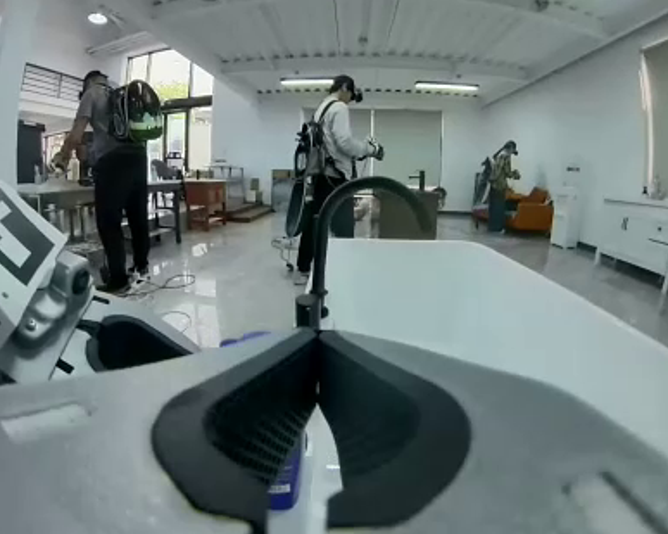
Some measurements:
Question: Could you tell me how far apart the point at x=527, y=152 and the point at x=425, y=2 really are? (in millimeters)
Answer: 3246 mm.

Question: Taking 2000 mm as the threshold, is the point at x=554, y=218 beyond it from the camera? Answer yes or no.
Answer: Yes.

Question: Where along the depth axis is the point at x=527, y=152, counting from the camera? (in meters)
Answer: 3.797 m.

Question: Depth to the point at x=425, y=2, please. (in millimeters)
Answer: 1882 mm.

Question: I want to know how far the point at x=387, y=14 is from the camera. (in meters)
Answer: 2.183 m.

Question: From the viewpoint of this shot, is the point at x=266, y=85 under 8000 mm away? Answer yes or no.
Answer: Yes.

